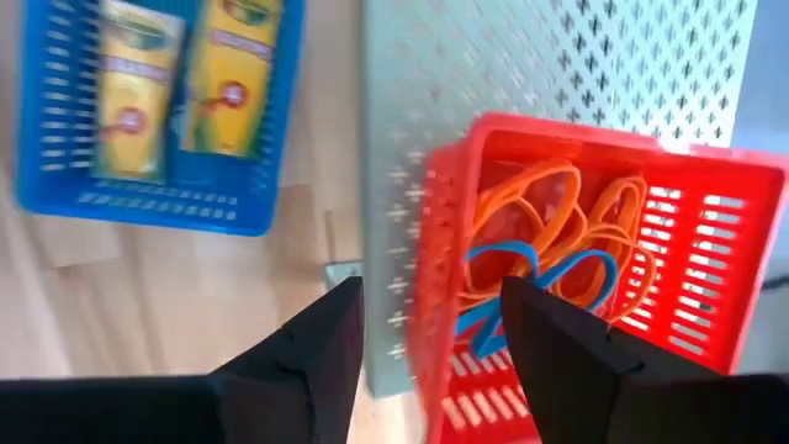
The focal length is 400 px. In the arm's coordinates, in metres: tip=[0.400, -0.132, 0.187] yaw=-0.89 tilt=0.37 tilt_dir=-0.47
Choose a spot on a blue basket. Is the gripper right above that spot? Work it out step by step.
Blue basket: at (217, 193)
Going straight down, the gripper lands at: (327, 193)
Error right in the picture: about -0.070 m
Error up in the picture: about 0.006 m
Picture right, in the arm's axes = (cos(yaw), sin(yaw)) = (cos(-0.89), sin(-0.89)) = (0.629, -0.777)
Picture up, in the arm's axes = (-sin(yaw), cos(yaw)) = (0.777, 0.629)
Move = error right * picture right + error up * picture up = -0.070 * (0.629, -0.777) + 0.006 * (0.777, 0.629) = (-0.039, 0.058) m
Target = tip + move = (0.400, -0.132) + (-0.039, 0.058) = (0.361, -0.074) m
Distance to move = sqrt((-0.039)^2 + 0.058^2) = 0.070 m
Lined up (within 0.02 m)? 0.070 >= 0.02, so no
